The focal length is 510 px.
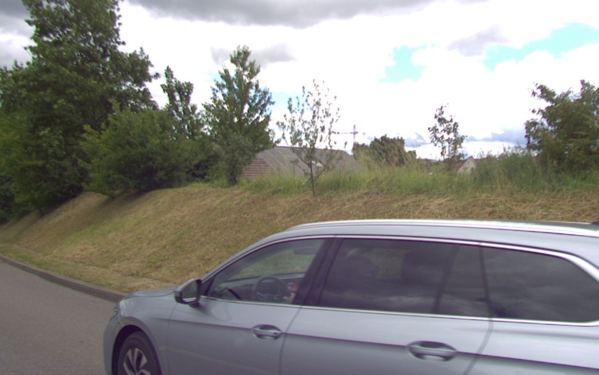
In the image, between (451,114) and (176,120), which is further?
(176,120)

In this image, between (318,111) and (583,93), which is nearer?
(583,93)

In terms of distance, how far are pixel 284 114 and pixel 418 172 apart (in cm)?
324

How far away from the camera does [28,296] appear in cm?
1006

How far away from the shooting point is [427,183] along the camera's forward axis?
9.95 m

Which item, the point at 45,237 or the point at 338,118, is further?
the point at 45,237

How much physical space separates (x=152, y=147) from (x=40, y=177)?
9879mm

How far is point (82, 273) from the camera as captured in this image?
41.5 feet

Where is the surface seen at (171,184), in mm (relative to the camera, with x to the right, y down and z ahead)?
(-5759, -125, 23398)

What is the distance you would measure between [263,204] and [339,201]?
291cm

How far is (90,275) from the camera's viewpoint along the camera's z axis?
12368 millimetres

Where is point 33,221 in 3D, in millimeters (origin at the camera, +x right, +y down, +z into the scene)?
(-14578, 1876, 28720)

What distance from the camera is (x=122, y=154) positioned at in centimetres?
2135

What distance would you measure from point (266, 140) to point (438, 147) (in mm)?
8175

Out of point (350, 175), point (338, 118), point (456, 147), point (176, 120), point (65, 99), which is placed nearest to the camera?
point (456, 147)

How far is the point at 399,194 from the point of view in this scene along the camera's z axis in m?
10.1

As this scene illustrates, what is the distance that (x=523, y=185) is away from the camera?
8.30 meters

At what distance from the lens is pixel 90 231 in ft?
64.7

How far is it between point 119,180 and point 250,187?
27.5 ft

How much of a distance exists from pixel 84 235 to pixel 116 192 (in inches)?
87.2

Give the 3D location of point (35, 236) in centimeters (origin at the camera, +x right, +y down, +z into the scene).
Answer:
(-1273, 234, 2522)

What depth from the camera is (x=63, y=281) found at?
11502 mm

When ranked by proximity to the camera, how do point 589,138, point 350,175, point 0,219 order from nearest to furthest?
1. point 589,138
2. point 350,175
3. point 0,219
